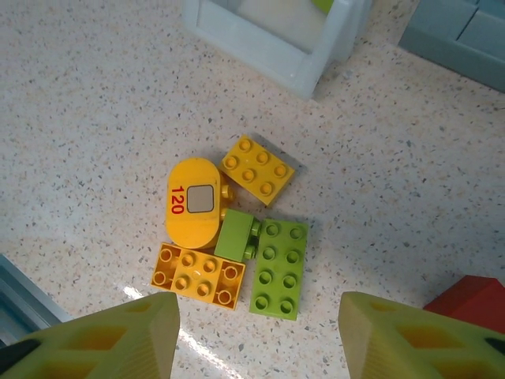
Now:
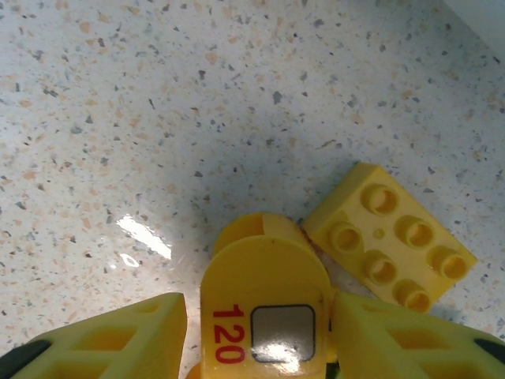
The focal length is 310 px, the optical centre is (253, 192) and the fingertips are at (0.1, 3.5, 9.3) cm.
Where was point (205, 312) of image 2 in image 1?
[169, 190]
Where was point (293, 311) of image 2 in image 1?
[204, 188]
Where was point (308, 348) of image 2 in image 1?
[210, 205]
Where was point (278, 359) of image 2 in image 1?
[198, 211]
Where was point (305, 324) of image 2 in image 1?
[209, 194]
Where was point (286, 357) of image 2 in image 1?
[201, 210]
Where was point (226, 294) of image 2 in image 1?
[177, 181]
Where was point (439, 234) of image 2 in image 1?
[273, 157]
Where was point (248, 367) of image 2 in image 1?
[185, 215]
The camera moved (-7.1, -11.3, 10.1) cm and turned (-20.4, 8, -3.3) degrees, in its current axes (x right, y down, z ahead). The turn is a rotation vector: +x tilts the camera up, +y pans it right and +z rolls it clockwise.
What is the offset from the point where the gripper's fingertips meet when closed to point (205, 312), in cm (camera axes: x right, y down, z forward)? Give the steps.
Same point in image 1: (169, 190)
Lens distortion: small
With the camera's turn undone = (169, 190) rotated by (20.4, -8, 3.3) degrees = (115, 64)
Shift in y = 64 - 312 = -248 px
Pixels from centre = 64 - 192 = -128 px
Depth = (focal length × move down - pixels from centre × move ahead) / shift = (310 × (-11.3) - (-128) × 10.1) / (-248) = (-3503 - (-1292.8)) / (-248) = -2210.2 / (-248) = 8.9 cm
Right of the camera = (x - centre x) × depth / focal length = (205 - 253) × 8.9 / 310 = -1.4 cm
Down from the camera = (y - centre y) × depth / focal length = (312 - 192) × 8.9 / 310 = 3.4 cm
From the fingertips = (right, down, depth) - fingertips = (-1.4, 3.4, 8.9) - (0.1, 3.5, 9.3) = (-1.5, -0.1, -0.4) cm
Between the fingers? yes
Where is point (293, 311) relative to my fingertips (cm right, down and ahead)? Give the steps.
Same point in image 1: (204, 188)
Lens distortion: small
With the camera's turn undone = (204, 188) rotated by (20.4, -8, 3.3) degrees = (156, 65)
Shift in y = 65 - 311 = -246 px
Pixels from centre = 65 - 192 = -127 px
Depth = (focal length × move down - pixels from centre × move ahead) / shift = (310 × (-11.3) - (-127) × 10.1) / (-246) = (-3503 - (-1282.7)) / (-246) = -2220.3 / (-246) = 9.0 cm
Right of the camera = (x - centre x) × depth / focal length = (293 - 253) × 9.0 / 310 = 1.2 cm
Down from the camera = (y - centre y) × depth / focal length = (311 - 192) × 9.0 / 310 = 3.5 cm
From the fingertips = (right, down, depth) - fingertips = (1.2, 3.5, 9.0) - (0.1, 3.5, 9.3) = (1.1, 0.0, -0.3) cm
Between the fingers? yes
